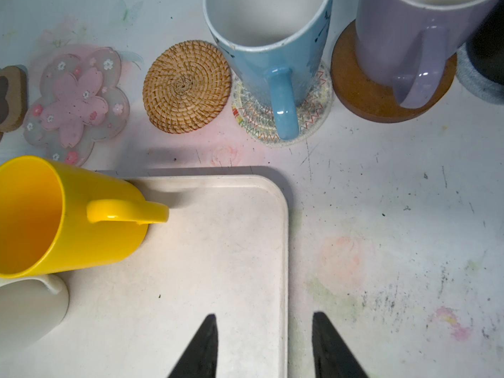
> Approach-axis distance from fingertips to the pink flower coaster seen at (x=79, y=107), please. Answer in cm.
25.4 cm
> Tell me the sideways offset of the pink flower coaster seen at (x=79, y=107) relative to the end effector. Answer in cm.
23.6 cm left
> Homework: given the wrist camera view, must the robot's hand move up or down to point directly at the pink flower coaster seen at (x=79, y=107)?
up
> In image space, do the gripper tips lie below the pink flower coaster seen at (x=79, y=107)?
yes
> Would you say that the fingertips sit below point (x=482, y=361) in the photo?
no
